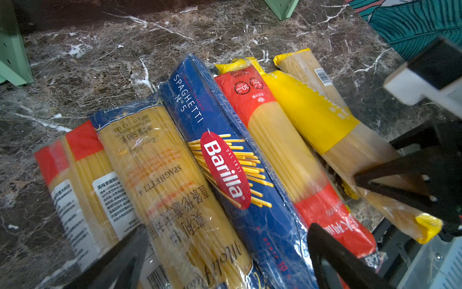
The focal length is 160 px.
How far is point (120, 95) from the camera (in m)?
0.249
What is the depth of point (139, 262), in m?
0.086
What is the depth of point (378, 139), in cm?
20.0
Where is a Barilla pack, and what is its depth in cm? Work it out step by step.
Pixel: (252, 197)
Opposite edges: (216, 193), (266, 163)
Apparent span = sqrt((266 - 216)^2 + (193 - 163)^2) = 58 px
Physical span ≈ 6.1 cm
Depth = focal length * physical span / apparent span = 160 * 6.1 / 58 = 16.8 cm
